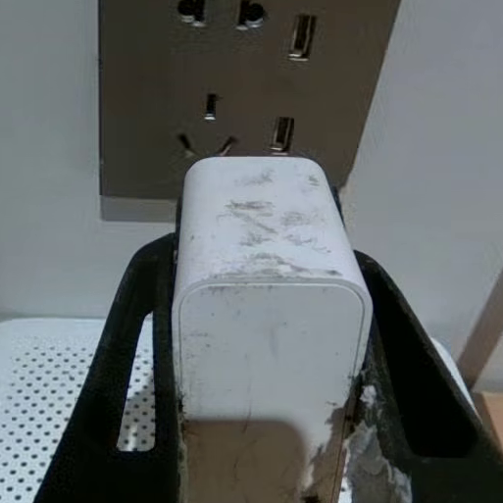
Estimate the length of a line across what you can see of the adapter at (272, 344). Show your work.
Real span ~ 3.0 cm
Edges: (172, 337), (365, 352)
Span in pixels = sqrt((365 - 172)**2 + (352 - 337)**2) = 194 px
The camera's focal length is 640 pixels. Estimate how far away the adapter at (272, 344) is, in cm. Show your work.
Depth = focal length * real span / span in pixels = 640 * 3.0 / 194 = 9.9 cm
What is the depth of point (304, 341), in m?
0.10
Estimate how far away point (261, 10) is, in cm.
18.4
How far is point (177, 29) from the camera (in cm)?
18.5
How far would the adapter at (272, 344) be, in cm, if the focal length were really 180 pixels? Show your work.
Depth = focal length * real span / span in pixels = 180 * 3.0 / 194 = 2.8 cm
